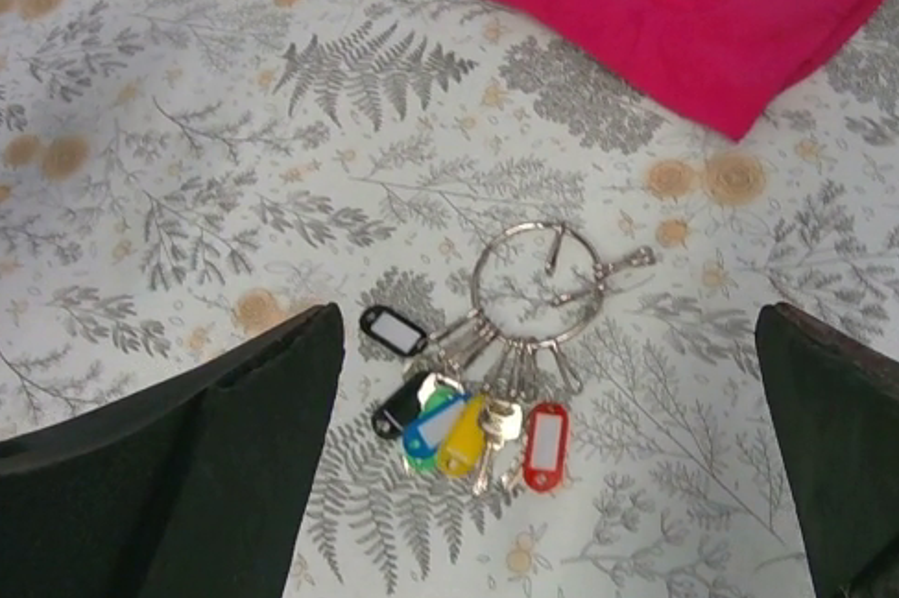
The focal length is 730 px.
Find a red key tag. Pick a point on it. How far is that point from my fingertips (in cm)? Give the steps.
Where the fingertips would meet: pixel (551, 318), depth ~ 14.9 cm
Red key tag: pixel (551, 418), depth ~ 41.3 cm
Forward = object depth - fingertip depth = 41.3 - 14.9 = 26.4 cm
Right of the fingertips ~ -0.1 cm
Down from the fingertips ~ 9.0 cm
Total distance = sqrt(forward**2 + right**2 + down**2) = sqrt(26.4**2 + (-0.1)**2 + 9.0**2) = 27.9 cm
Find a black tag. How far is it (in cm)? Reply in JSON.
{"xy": [383, 322], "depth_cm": 45.1}
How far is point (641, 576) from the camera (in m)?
0.374
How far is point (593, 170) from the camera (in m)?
0.482
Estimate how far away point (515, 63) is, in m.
0.530
